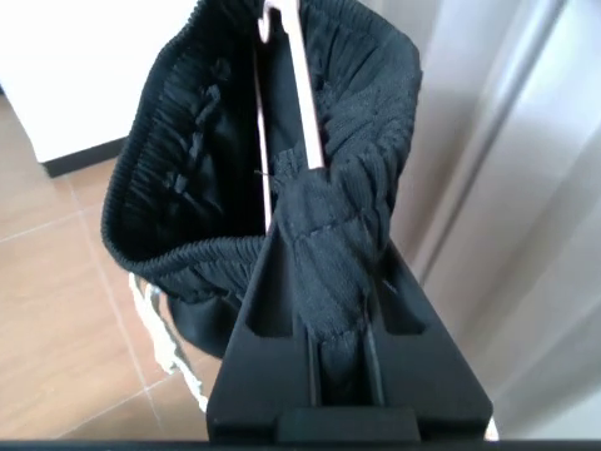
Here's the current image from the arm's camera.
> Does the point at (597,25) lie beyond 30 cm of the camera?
yep
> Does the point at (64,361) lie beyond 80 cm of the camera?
yep
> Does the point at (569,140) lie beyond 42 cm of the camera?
yep
